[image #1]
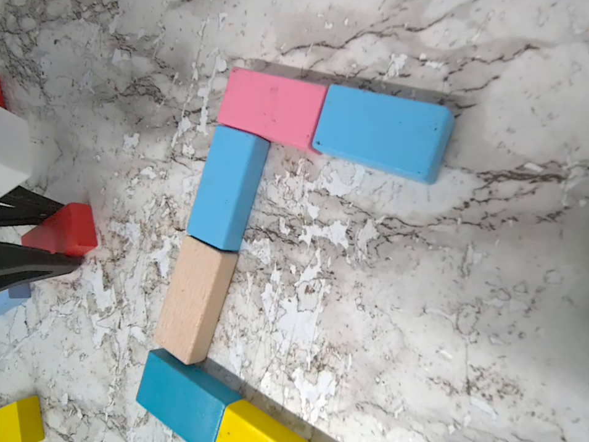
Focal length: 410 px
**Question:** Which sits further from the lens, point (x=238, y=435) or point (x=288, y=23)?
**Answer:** point (x=288, y=23)

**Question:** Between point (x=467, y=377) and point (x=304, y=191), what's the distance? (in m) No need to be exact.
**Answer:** 0.11 m

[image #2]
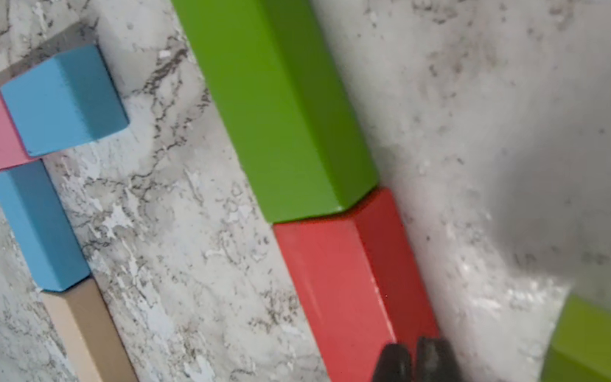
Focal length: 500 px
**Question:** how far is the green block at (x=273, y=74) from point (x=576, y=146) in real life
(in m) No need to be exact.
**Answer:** 0.06 m

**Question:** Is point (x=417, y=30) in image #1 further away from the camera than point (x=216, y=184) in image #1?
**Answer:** no

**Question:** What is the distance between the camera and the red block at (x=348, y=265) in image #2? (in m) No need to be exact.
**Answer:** 0.12 m

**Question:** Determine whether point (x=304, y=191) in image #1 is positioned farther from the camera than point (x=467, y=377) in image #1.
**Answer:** yes

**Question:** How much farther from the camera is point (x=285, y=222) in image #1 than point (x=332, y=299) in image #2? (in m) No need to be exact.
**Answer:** 0.09 m

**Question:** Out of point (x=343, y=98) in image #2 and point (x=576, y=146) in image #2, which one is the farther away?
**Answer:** point (x=343, y=98) in image #2

